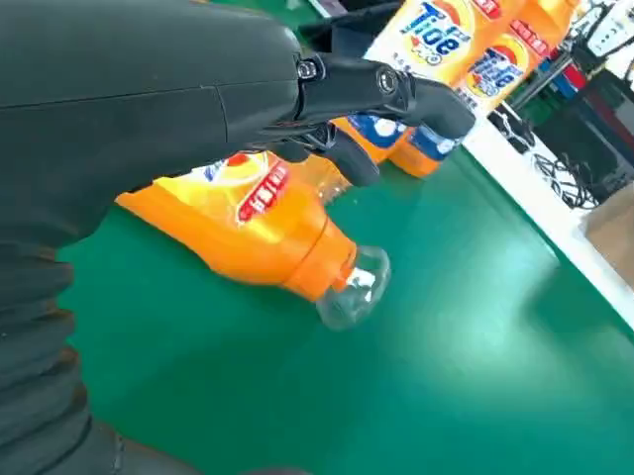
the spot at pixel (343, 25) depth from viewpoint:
0.538 meters
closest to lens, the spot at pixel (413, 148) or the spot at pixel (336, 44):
the spot at pixel (413, 148)
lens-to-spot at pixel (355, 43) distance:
0.552 meters
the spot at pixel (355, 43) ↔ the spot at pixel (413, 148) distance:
0.187 meters
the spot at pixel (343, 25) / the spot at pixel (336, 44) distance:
0.025 meters
